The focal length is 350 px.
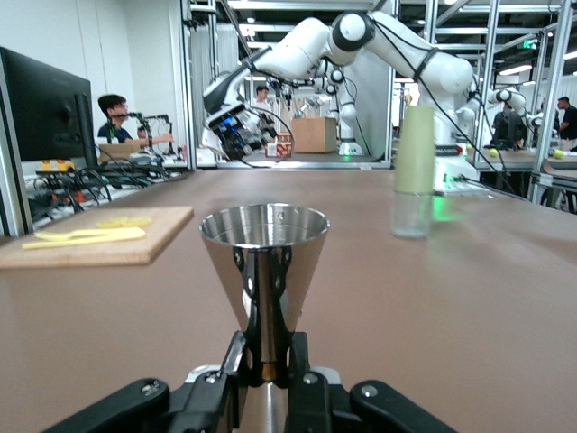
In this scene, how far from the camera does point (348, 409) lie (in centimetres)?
10.8

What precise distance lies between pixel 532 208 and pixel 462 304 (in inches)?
25.79

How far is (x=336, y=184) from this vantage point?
1318 mm

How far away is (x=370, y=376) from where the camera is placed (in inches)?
10.84

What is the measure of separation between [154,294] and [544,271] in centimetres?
52.2

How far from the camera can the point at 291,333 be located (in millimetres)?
134

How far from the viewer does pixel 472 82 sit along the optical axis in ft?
3.606

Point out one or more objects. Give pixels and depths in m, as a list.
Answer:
- steel double-cone jigger [264,253]: 0.111 m

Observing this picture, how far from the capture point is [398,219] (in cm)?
64.3

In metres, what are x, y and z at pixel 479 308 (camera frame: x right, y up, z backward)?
(0.207, -0.097, -0.384)

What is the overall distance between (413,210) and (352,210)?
265 millimetres

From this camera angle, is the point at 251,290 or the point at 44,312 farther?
the point at 44,312

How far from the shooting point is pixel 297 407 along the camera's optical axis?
3.97 inches

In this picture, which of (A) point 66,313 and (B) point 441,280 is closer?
(A) point 66,313

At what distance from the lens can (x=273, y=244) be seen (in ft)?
0.501

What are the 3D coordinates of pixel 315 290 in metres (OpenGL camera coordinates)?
(0.029, -0.086, -0.431)

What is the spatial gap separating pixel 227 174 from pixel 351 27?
870 millimetres

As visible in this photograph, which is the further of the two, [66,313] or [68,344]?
[66,313]
